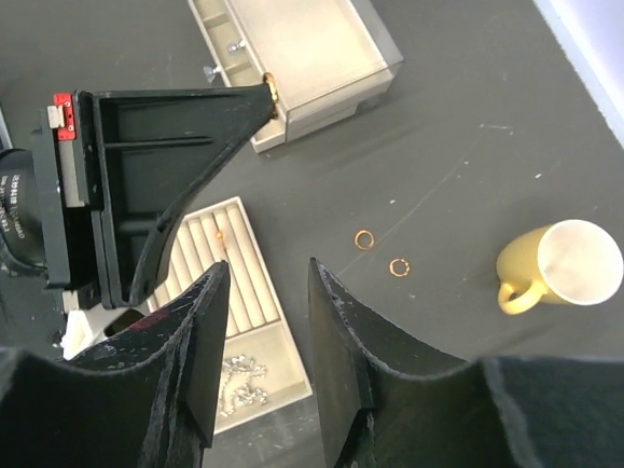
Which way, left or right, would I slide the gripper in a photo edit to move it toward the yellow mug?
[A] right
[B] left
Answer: A
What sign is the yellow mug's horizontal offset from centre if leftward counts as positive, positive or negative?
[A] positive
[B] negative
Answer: B
